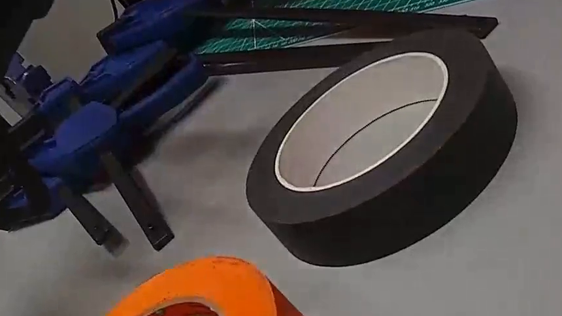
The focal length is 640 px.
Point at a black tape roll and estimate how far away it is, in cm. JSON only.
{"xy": [346, 214], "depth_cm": 21.6}
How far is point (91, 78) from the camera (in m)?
0.634
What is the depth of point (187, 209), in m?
0.362
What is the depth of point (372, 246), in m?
0.223
